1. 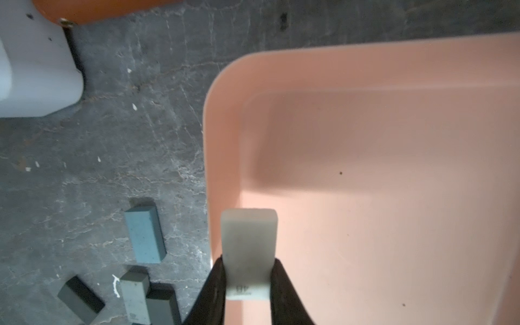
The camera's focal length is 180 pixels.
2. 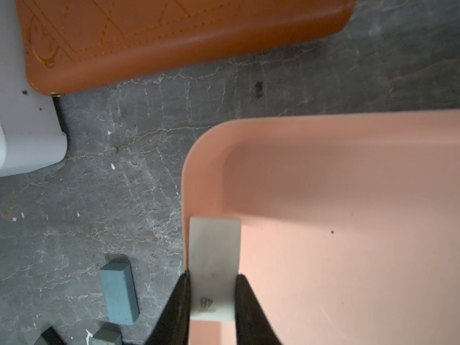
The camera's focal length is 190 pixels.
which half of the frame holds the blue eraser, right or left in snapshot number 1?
Left.

